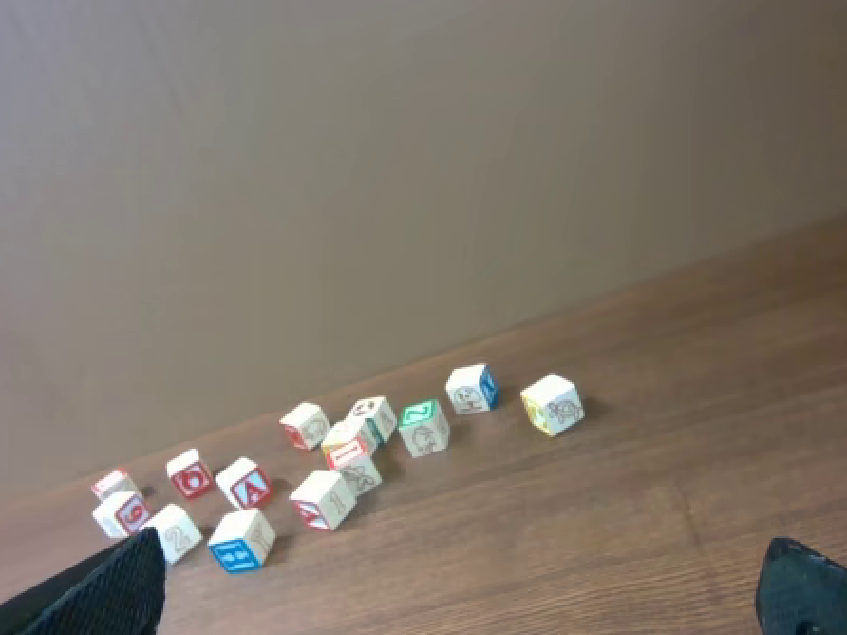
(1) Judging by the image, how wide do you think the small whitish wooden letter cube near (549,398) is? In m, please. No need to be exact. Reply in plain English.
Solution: 0.04 m, roughly.
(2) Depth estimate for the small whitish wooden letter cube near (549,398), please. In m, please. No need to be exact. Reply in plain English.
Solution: It's 0.44 m away.
